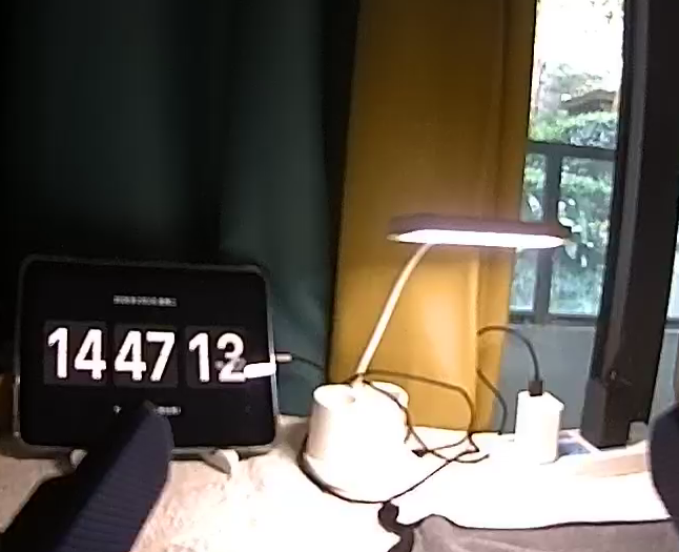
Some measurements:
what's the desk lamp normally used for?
It lights up a work or reading area.
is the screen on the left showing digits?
Yes, the screen is showing large white digits.
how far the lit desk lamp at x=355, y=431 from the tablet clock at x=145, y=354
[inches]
8.2
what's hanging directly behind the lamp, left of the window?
A mustard-yellow curtain.
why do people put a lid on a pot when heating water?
A lid traps heat so the water boils faster.
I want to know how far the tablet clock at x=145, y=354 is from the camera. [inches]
23.2
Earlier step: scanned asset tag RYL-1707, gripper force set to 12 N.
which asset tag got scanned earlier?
The scanned asset tag was RYL-1707.
